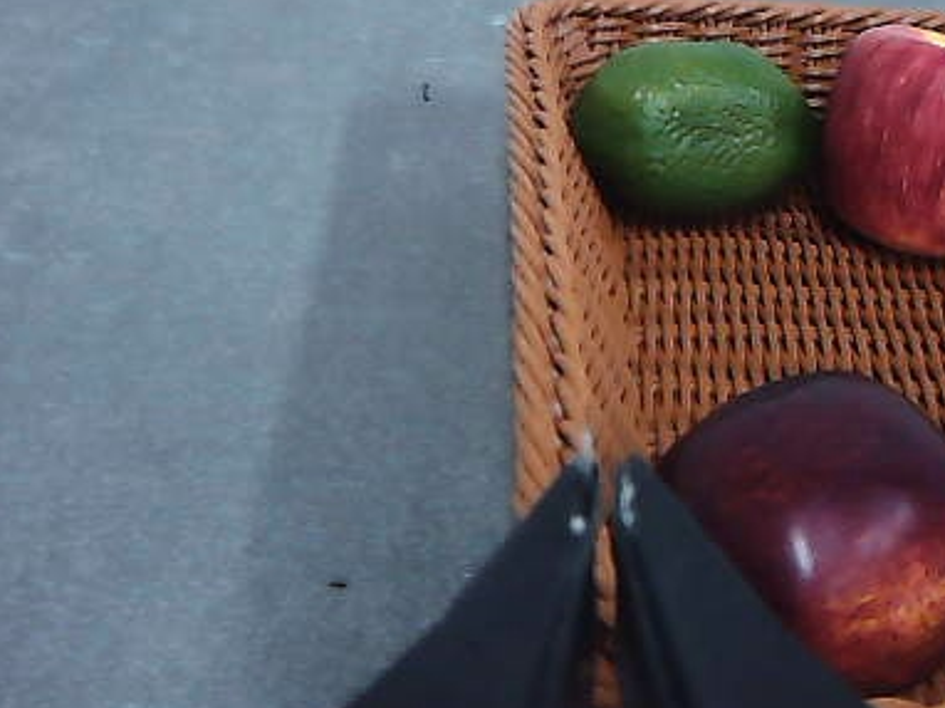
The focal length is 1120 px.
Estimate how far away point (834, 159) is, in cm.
35.9
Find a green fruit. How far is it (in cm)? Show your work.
Position in the image: (696, 127)
Opposite edges: (695, 43), (695, 219)
Span in the image = 219 - 43 = 176 px
Actual span ~ 5.7 cm
Distance = focal length * actual span / span in the image = 1120 * 5.7 / 176 = 36.3 cm
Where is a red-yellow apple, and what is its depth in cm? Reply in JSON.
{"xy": [936, 139], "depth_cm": 33.3}
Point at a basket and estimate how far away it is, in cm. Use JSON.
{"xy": [562, 276], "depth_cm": 25.0}
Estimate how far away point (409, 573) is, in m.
0.26
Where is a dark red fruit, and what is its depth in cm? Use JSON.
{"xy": [844, 526], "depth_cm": 19.3}
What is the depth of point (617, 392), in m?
0.28
